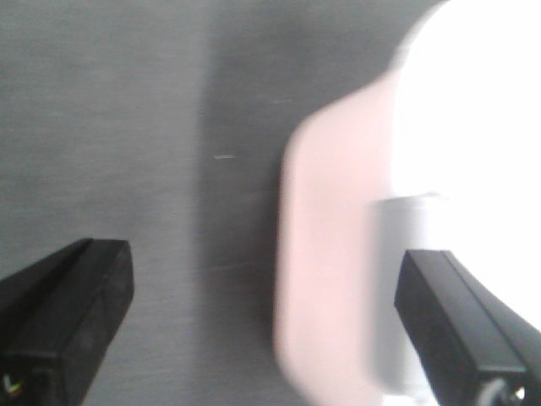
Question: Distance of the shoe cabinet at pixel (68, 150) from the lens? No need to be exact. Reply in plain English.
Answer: This photo doesn't show any shoe cabinet.

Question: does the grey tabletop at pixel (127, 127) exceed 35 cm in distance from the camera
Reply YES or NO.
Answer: NO

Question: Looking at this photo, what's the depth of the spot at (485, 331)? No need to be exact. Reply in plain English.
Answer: Its depth is about 8 cm.

